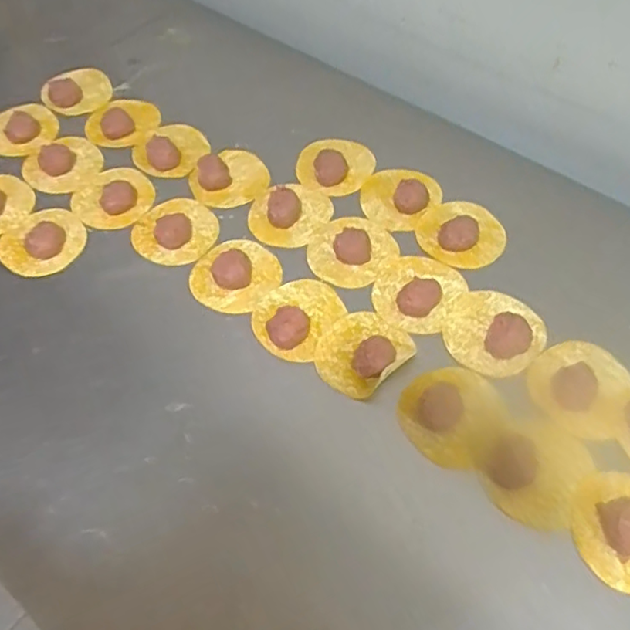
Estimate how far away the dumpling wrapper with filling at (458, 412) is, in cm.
48.8
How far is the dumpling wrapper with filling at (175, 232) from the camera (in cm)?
61.4
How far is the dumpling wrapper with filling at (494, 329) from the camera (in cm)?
53.0
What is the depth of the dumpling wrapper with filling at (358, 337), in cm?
52.3
